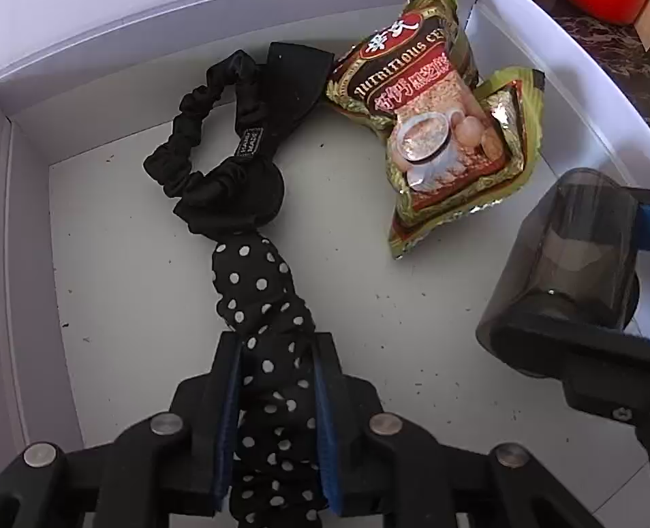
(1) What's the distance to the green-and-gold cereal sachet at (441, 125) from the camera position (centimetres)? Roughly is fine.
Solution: 12
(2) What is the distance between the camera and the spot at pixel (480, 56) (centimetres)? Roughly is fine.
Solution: 18
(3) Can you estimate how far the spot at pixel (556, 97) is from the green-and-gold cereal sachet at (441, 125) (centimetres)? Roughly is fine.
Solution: 8
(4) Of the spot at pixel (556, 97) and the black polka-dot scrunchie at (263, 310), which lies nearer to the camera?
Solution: black polka-dot scrunchie at (263, 310)
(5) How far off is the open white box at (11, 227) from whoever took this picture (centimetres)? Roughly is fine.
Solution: 11
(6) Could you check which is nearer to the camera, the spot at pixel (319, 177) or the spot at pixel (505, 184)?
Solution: spot at pixel (505, 184)
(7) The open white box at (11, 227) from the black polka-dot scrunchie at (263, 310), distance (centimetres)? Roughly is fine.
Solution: 9
